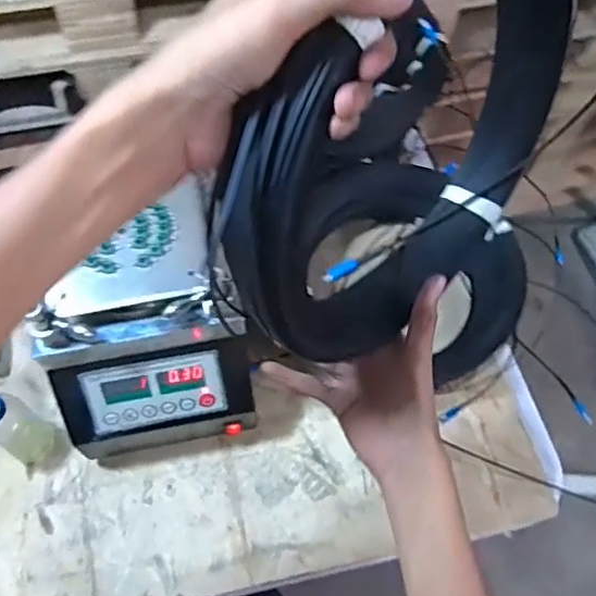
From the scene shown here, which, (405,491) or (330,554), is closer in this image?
(405,491)

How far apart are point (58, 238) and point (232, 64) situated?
117mm

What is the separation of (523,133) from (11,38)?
0.91 m

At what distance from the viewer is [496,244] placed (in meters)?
0.85

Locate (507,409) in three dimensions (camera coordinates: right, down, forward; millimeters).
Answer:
(281, 150, 849)

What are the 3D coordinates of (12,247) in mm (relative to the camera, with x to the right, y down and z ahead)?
(-133, -24, 275)

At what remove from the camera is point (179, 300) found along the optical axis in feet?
2.00

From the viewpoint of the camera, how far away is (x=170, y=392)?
695 millimetres

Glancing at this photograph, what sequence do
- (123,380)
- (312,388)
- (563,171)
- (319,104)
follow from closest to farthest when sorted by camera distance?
(319,104) < (312,388) < (123,380) < (563,171)

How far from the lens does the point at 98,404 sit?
680 mm

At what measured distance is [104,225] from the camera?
11.68 inches

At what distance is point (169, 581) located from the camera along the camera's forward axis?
29.16 inches

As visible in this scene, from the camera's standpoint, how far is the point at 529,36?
1.437 ft

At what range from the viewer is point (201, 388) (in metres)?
0.70

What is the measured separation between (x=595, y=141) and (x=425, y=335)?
1.63m

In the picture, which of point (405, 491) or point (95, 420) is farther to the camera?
point (95, 420)

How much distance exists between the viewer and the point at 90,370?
65.9cm

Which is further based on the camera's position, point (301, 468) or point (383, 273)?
point (301, 468)

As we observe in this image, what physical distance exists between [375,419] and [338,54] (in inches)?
11.90

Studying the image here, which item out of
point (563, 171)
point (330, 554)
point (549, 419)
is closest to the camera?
point (330, 554)

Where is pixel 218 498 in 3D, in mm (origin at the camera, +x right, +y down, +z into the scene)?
(-103, 256, 786)

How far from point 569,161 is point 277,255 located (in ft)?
5.97

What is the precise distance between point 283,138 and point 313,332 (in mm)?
149
